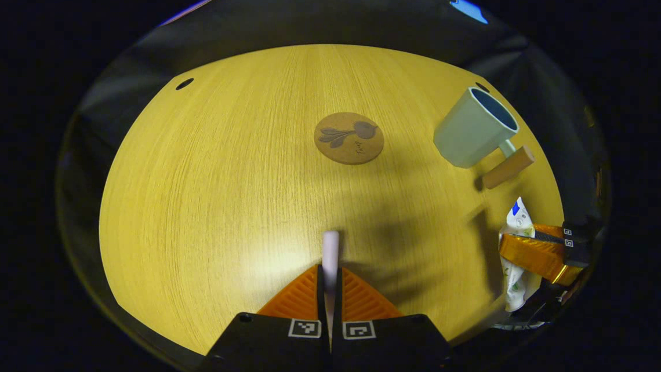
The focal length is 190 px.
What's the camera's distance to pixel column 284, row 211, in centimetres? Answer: 16.5 cm
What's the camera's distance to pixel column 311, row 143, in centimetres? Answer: 19.9 cm
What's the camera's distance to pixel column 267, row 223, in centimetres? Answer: 15.8 cm
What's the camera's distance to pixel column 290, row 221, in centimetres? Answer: 16.1 cm
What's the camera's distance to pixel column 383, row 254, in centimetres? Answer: 15.1 cm
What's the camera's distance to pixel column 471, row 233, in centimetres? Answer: 16.2 cm
